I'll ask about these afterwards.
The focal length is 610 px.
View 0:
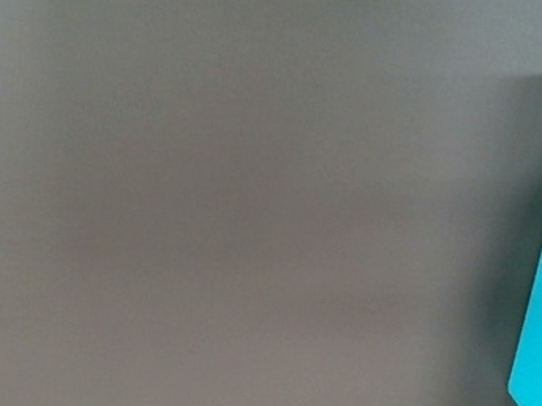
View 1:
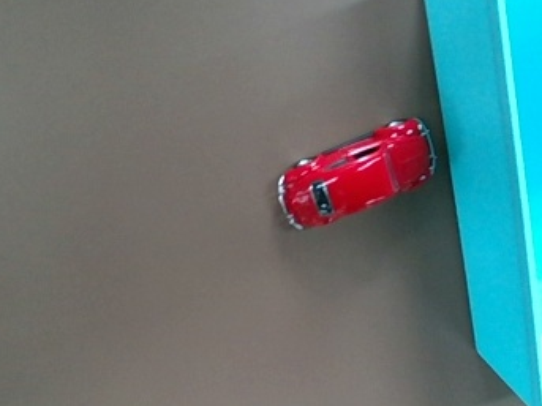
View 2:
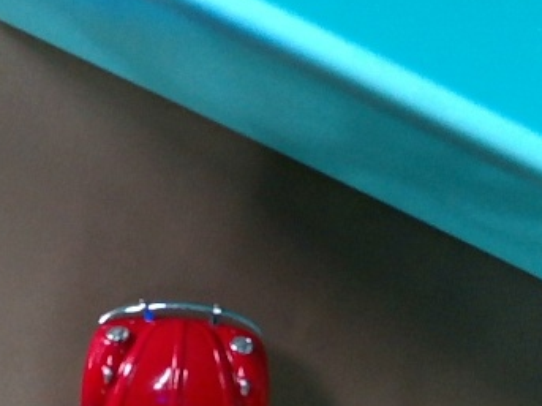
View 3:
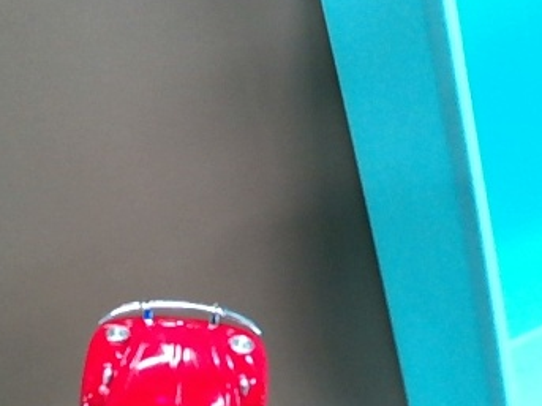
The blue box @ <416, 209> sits 23 cm from the camera.
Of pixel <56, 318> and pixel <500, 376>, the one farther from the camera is pixel <56, 318>.
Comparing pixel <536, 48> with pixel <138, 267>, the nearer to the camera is pixel <138, 267>.
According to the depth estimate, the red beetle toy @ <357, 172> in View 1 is 41 cm from the camera.
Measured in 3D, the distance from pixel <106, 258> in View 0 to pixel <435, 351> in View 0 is 31 cm.
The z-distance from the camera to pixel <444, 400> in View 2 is 18 cm.
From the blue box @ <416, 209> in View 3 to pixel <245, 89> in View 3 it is 9 cm.
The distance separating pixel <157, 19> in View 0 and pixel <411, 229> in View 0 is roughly 27 cm.
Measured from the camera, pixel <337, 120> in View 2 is 11 cm away.
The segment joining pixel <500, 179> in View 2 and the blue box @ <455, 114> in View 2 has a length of 2 cm.
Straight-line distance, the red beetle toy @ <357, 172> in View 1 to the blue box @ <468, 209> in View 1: 9 cm.
